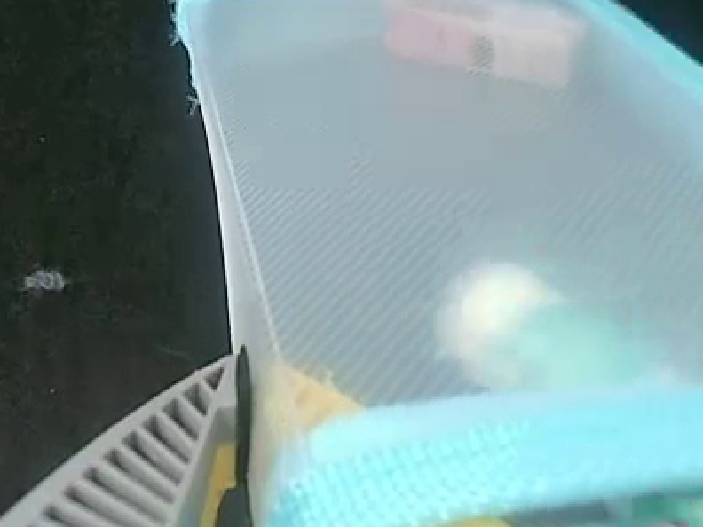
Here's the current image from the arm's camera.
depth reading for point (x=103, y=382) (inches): 10.8
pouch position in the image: (x=490, y=203)
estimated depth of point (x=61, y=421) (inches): 10.7
